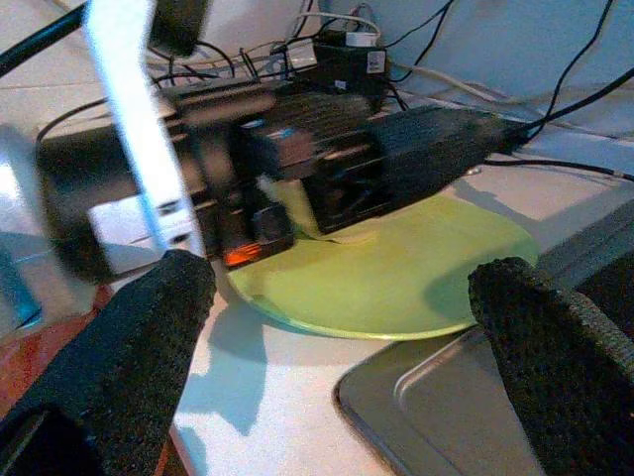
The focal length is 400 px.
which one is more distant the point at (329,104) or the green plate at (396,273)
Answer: green plate at (396,273)
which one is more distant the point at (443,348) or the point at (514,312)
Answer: point at (443,348)
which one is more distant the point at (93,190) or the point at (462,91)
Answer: point at (462,91)
